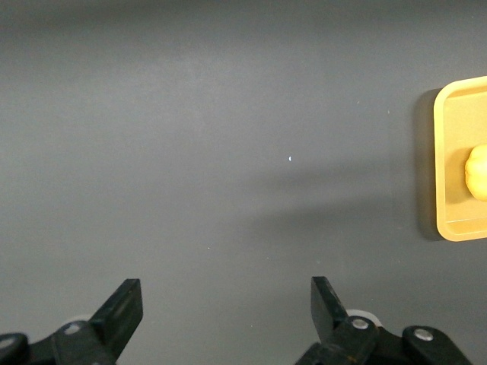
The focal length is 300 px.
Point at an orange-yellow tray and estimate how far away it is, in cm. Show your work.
Position in the image: (460, 104)
Edge pixels: (460, 80), (460, 240)
Span in pixels = 240 - 80 = 160 px
Real span ≈ 26.4 cm
Depth = focal length · real span / span in pixels = 300 · 26.4 / 160 = 49.5 cm
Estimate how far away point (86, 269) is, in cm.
56.0
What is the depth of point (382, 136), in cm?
49.3
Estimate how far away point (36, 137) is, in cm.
50.9
